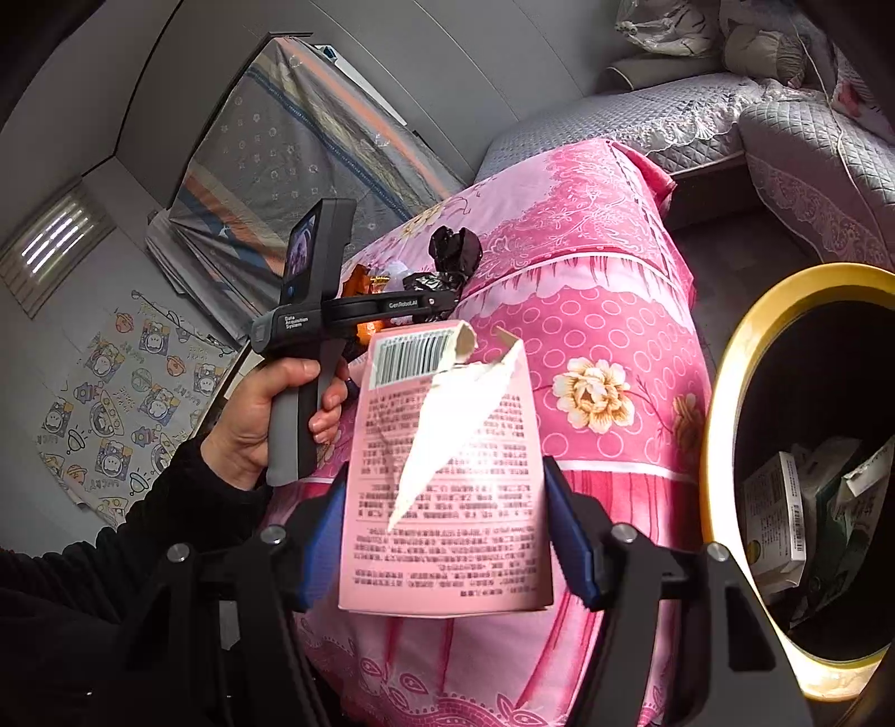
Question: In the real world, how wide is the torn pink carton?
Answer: Around 6.3 cm, I'd say.

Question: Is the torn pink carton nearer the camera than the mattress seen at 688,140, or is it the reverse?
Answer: Going with the torn pink carton.

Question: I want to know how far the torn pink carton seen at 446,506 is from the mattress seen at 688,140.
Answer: About 109.5 cm apart.

